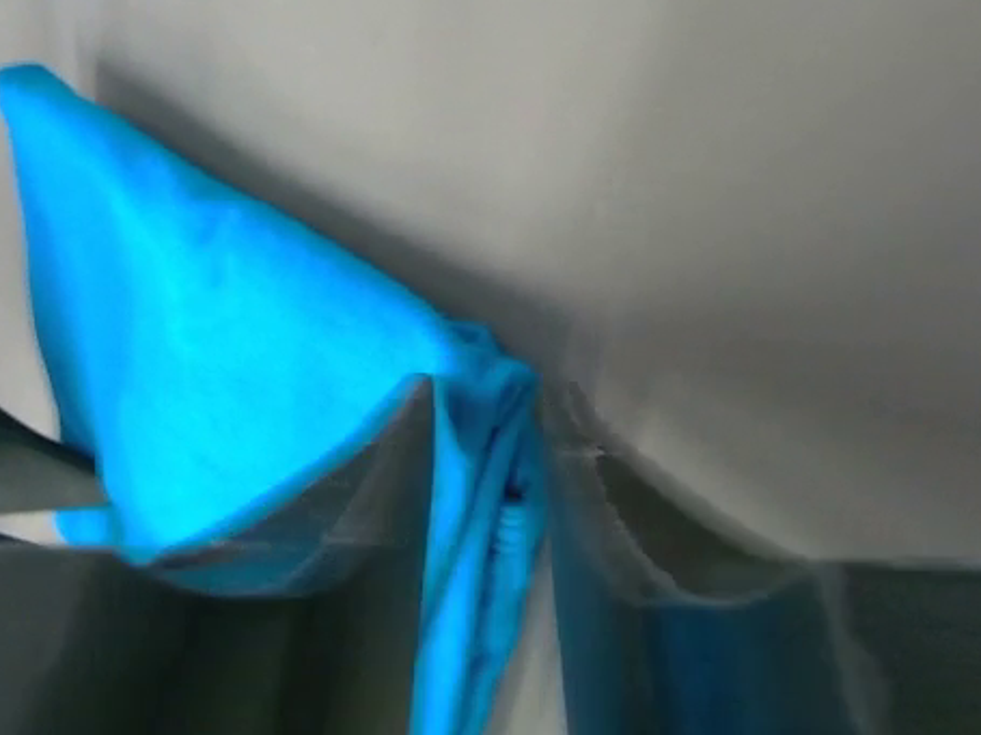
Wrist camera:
Q: How far do the fingertips need to slide left or right to match up with the blue cloth at <208, 313>?
A: 68 mm left
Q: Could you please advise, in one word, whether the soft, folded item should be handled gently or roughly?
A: Gently
Q: Along the gripper's axis, how far is the blue cloth at <208, 313> ahead of the jaws?
A: 43 mm
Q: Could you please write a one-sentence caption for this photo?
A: A crumpled bright blue piece of fabric lies on a plain grey surface near dark gripper jaws.
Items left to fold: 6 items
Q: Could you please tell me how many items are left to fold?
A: 6 items
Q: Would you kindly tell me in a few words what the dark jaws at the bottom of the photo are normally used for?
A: Grasping and holding objects
